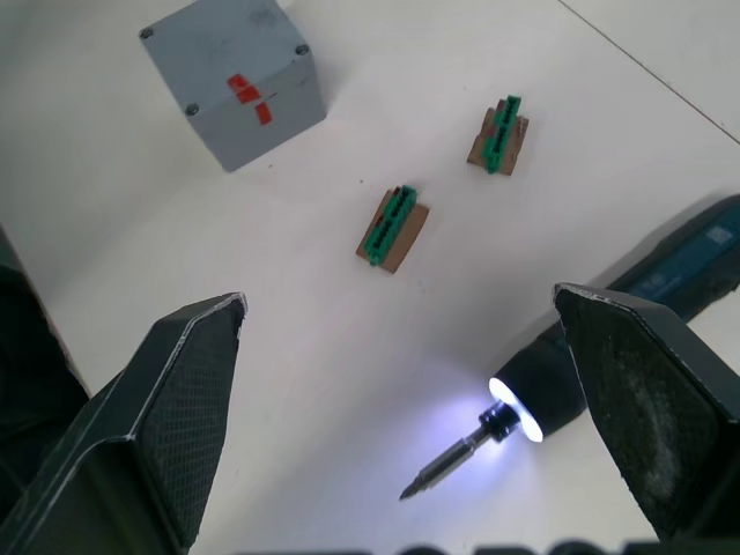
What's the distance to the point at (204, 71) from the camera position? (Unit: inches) Approx. 9.1in.
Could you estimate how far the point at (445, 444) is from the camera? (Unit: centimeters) Approx. 22.0cm.
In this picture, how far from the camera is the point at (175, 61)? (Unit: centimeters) Approx. 23.2cm.
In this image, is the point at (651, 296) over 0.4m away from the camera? No.
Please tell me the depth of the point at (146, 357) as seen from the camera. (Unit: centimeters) Approx. 6.9cm.
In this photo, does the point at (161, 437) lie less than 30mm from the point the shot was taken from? No.
